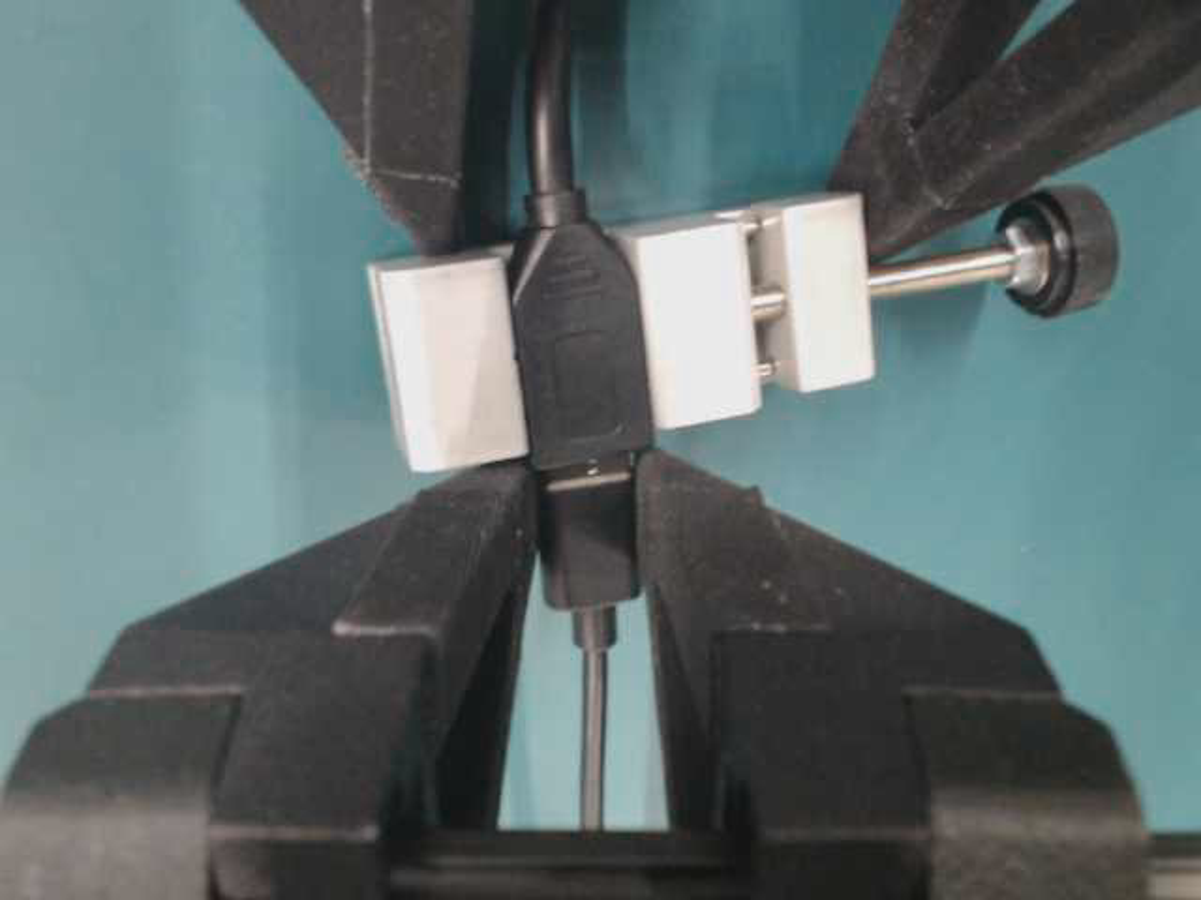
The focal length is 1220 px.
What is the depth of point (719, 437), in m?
0.189
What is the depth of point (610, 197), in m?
0.169
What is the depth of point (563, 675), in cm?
19.6
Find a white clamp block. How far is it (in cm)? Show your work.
Pixel: (811, 242)
Edges: (805, 198), (824, 388)
Size in the image = sqrt((824 - 805)^2 + (388 - 198)^2) = 191 px
Real size ≈ 2.4 cm
Distance = focal length * real size / size in the image = 1220 * 2.4 / 191 = 15.3 cm
